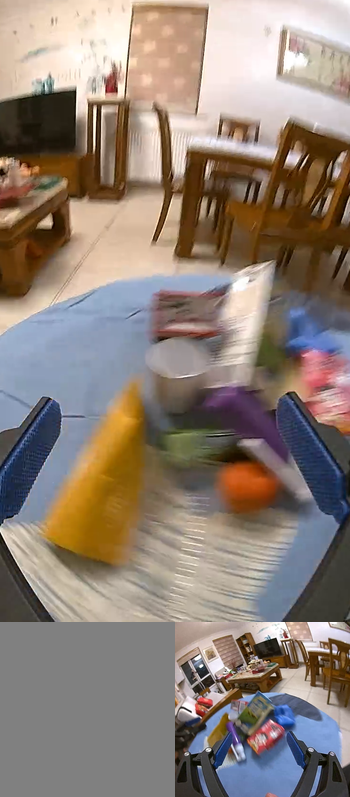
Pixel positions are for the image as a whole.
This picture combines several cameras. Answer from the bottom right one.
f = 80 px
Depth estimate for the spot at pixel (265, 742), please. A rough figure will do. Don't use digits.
eighteen centimetres
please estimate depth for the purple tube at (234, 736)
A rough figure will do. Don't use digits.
twenty-one centimetres
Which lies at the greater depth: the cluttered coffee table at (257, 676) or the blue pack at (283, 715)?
the cluttered coffee table
